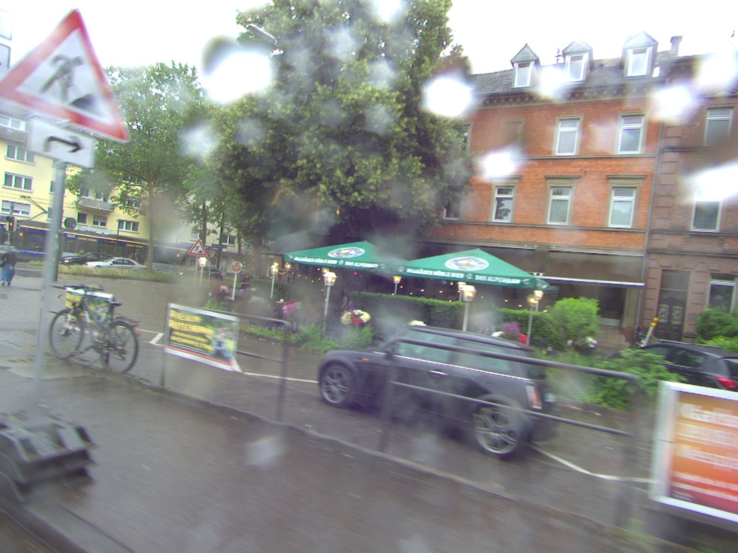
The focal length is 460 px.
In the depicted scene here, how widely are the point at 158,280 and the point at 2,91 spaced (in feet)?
114

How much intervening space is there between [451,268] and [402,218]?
21.9 feet

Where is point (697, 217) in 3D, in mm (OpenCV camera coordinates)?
(15127, -2611, 21481)

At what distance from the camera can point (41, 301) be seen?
23.8 feet

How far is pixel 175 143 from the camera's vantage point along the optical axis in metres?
3.28

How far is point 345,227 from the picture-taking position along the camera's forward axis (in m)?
21.1

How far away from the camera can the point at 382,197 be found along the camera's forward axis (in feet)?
57.6

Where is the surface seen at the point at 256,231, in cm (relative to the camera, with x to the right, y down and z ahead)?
(-498, -189, 1991)

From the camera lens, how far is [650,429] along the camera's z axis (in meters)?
8.98

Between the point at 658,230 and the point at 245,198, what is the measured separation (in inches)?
764

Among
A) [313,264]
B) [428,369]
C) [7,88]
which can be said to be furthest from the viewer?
[313,264]

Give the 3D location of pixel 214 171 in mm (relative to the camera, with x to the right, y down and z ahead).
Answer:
(-6760, -4420, 19865)

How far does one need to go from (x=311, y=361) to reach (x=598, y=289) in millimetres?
16125

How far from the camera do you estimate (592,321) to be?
11084 millimetres

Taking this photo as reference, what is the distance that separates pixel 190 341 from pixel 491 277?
8894 millimetres

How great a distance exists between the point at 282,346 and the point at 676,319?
18287mm

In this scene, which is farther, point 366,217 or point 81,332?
point 366,217

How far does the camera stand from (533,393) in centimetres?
561

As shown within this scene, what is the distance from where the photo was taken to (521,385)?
562 centimetres

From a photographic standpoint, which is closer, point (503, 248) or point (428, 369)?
point (428, 369)

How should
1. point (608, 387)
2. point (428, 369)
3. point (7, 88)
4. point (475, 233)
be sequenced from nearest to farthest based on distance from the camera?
point (7, 88), point (428, 369), point (608, 387), point (475, 233)

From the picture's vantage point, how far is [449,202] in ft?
76.2

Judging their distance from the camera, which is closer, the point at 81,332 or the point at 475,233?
the point at 81,332
